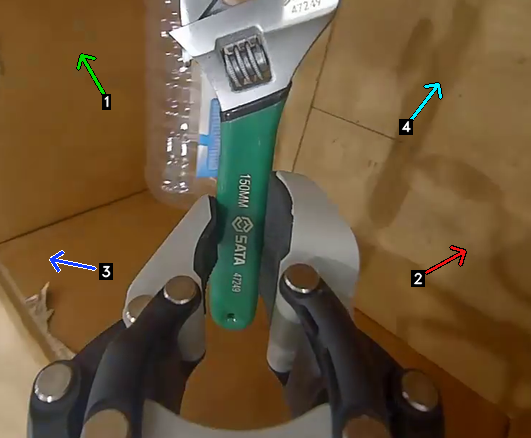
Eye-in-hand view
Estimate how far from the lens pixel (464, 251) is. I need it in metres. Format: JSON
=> {"answer_m": 0.179}
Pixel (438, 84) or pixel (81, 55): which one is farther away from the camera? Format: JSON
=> {"answer": "pixel (81, 55)"}
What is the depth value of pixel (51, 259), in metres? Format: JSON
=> {"answer_m": 0.214}
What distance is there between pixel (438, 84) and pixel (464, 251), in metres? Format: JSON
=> {"answer_m": 0.083}
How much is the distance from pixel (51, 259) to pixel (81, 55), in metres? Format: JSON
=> {"answer_m": 0.129}
